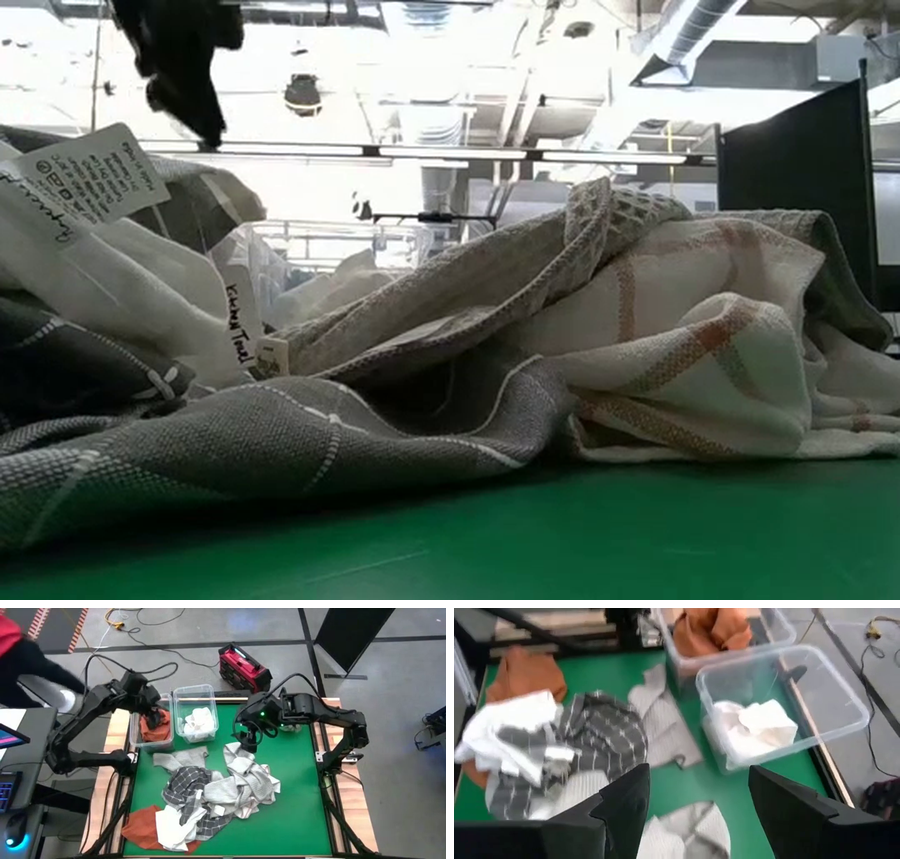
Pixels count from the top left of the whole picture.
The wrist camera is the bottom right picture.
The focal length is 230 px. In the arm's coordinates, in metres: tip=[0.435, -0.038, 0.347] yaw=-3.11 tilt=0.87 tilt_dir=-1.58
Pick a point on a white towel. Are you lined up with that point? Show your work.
White towel: at (750, 726)
Where the gripper would land if lowered straight down: (678, 835)
Error right in the picture ≈ 0.116 m
Error up in the picture ≈ 0.159 m
Picture right, in the arm's axes = (cos(yaw), sin(yaw)) = (cos(-3.11), sin(-3.11)) = (-1.000, -0.032)
Picture up, in the arm's axes = (-sin(yaw), cos(yaw)) = (0.032, -1.000)
Move = error right × picture right + error up × picture up = 0.116 × (-1.000, -0.032) + 0.159 × (0.032, -1.000) = (-0.111, -0.163) m
New position = tip + move = (0.435, -0.038) + (-0.111, -0.163) = (0.324, -0.201) m
Distance to move = √((-0.111)² + (-0.163)²) = 0.197 m
Lined up (within 0.02 m)? 0.197 ≥ 0.02, so no
